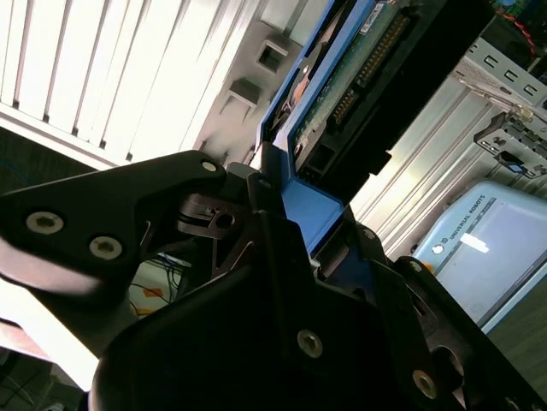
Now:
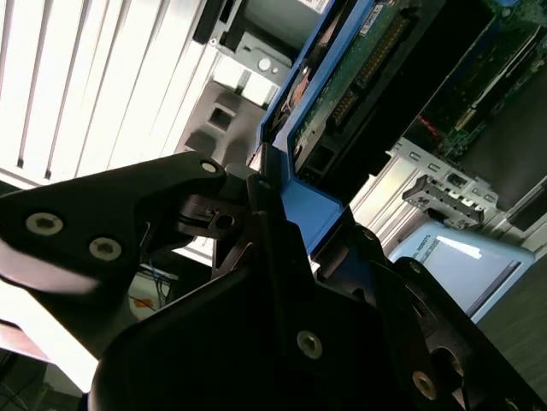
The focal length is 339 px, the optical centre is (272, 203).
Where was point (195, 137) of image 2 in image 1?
[238, 85]
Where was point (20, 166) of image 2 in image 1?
[46, 121]
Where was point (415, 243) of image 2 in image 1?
[468, 205]
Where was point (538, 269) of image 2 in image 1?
out of view
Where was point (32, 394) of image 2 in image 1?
[39, 387]
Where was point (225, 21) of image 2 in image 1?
out of view
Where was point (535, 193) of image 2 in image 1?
out of view
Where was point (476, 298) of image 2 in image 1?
[525, 268]
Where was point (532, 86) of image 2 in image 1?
out of view
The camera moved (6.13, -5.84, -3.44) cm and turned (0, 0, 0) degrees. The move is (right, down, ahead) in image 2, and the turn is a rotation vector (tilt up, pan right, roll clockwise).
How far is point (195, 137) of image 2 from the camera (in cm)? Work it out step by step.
In image 1: (238, 85)
Lens distortion: small
With the camera's turn undone = (238, 85) rotated by (0, 0, 0) degrees = (238, 85)
Disparity in y = 85 - 137 = -52 px
Pixels from centre = 85 - 203 = -118 px
Depth = (focal length * move down - pixels from centre * move ahead) / disparity = (339 * (-5.84) - (-118) * (-3.44)) / (-52) = (-1979.76 - 405.92) / (-52) = -2385.68 / (-52) = 45.9 cm
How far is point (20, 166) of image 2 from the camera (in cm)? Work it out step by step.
In image 1: (46, 121)
Lens distortion: small
With the camera's turn undone = (46, 121) rotated by (0, 0, 0) degrees = (46, 121)
Disparity in y = 121 - 166 = -45 px
Pixels from centre = 121 - 203 = -82 px
Depth = (focal length * move down - pixels from centre * move ahead) / disparity = (339 * (-5.84) - (-82) * (-3.44)) / (-45) = (-1979.76 - 282.08) / (-45) = -2261.84 / (-45) = 50.3 cm
